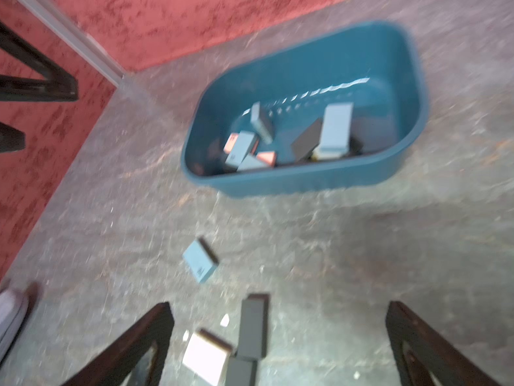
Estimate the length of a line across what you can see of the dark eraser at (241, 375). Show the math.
Real size: about 2.6 cm
Edge pixels: (226, 373), (255, 377)
Size in pixels = sqrt((255 - 226)^2 + (377 - 373)^2) = 29 px
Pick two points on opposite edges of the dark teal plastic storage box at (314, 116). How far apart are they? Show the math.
Real size: about 24.3 cm
Edge pixels: (184, 147), (426, 90)
Size in pixels = sqrt((426 - 184)^2 + (147 - 90)^2) = 249 px
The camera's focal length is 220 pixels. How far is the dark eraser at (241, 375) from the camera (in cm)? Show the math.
Depth = focal length * real size / size in pixels = 220 * 2.6 / 29 = 19.7 cm
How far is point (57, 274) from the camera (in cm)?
35.7
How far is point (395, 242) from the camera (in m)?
0.19
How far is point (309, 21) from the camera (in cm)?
38.6
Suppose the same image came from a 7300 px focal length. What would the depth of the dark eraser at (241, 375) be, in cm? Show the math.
Depth = focal length * real size / size in pixels = 7300 * 2.6 / 29 = 654.5 cm
